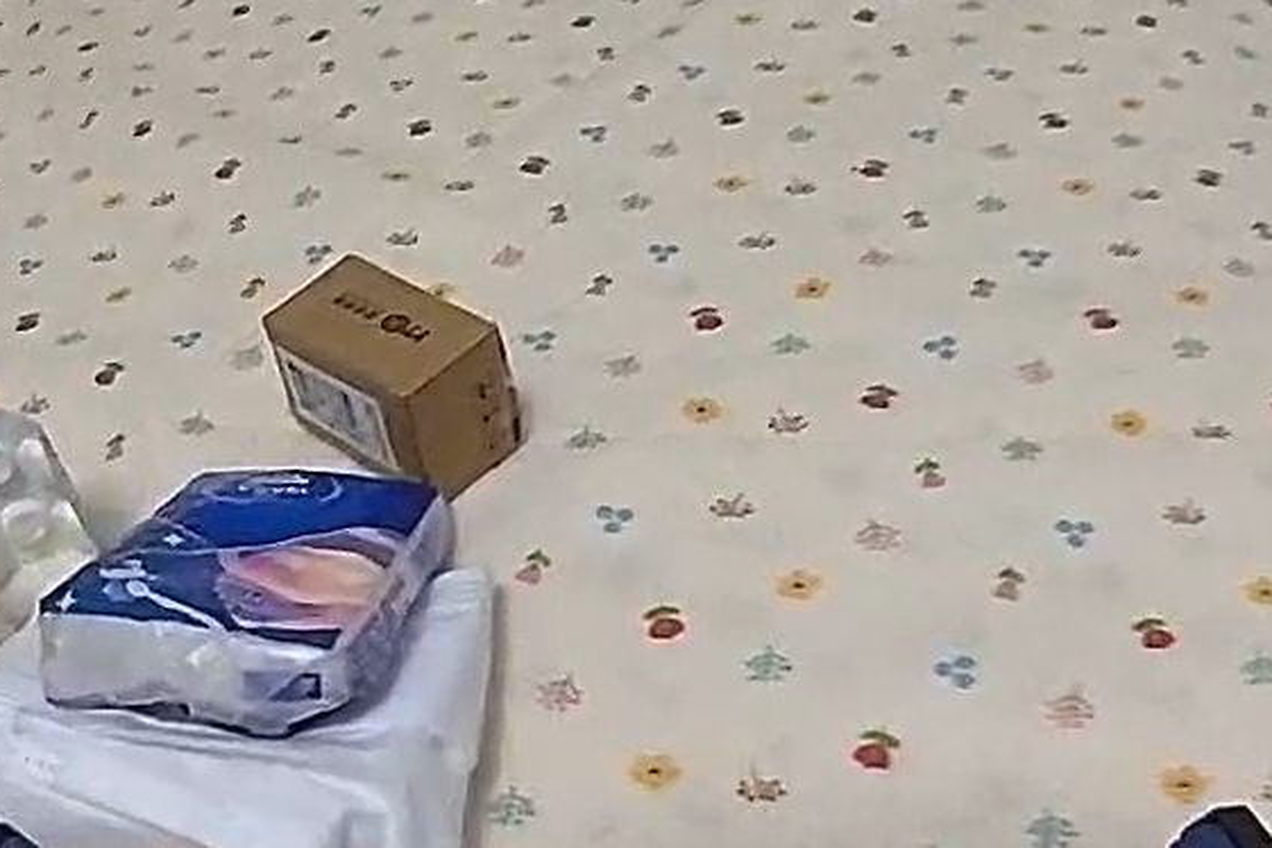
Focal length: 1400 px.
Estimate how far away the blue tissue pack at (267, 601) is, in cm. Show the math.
Real size: about 6.2 cm
Endpoints: (41, 601), (416, 601)
Size in pixels = 416 - 41 = 375 px
Depth = focal length * real size / size in pixels = 1400 * 6.2 / 375 = 23.1 cm
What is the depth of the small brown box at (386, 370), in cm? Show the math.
Real size: about 5.8 cm
Endpoints: (268, 313), (521, 437)
Size in pixels = sqrt((521 - 268)^2 + (437 - 313)^2) = 282 px
Depth = focal length * real size / size in pixels = 1400 * 5.8 / 282 = 28.8 cm
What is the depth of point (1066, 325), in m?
0.302
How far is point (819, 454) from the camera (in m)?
0.282
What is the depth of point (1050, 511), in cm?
26.4
